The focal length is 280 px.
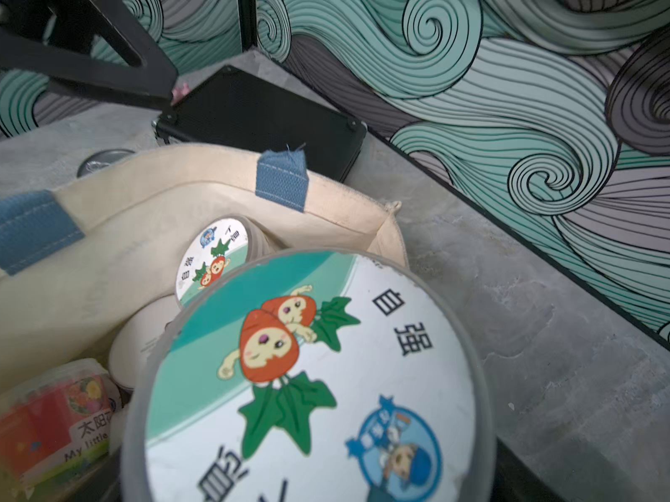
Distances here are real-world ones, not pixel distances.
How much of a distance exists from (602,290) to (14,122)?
40.72 inches

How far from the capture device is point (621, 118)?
1.278ft

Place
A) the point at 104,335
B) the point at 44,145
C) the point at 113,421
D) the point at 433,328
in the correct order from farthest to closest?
the point at 44,145 → the point at 104,335 → the point at 113,421 → the point at 433,328

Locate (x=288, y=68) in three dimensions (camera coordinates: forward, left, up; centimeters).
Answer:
(69.9, 11.9, 42.8)

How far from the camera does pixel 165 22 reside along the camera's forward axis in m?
0.54

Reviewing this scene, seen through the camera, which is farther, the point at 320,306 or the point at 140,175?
the point at 140,175

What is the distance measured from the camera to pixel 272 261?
104 mm

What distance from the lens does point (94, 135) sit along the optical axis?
446 millimetres

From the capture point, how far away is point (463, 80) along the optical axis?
1.576ft

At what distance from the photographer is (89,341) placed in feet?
0.72

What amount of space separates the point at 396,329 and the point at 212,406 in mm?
50

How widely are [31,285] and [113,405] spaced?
9.6 cm

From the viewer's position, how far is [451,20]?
0.45 metres

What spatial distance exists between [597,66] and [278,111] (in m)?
0.44

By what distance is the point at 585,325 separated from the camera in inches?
19.09

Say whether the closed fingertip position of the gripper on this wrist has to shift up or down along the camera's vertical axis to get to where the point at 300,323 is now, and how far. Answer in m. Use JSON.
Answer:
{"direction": "up", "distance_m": 0.030}

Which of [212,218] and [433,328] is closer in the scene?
[433,328]

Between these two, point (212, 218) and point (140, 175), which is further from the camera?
point (212, 218)

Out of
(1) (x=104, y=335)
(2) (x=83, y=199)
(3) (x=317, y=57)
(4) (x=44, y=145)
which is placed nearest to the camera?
(2) (x=83, y=199)

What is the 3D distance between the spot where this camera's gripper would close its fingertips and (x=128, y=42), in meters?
0.18

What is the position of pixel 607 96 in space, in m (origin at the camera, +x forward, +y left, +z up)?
(0.387, -0.351, 0.188)

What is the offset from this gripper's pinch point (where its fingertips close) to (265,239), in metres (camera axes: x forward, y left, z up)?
(0.138, 0.053, 0.059)

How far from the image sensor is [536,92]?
43.2 cm

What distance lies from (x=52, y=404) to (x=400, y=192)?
514 mm

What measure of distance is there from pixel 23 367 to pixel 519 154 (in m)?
0.64

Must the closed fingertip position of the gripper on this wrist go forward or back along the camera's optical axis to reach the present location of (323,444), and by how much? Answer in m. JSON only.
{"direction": "back", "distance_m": 0.039}

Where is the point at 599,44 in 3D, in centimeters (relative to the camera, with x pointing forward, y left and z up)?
(36.7, -32.5, 23.8)
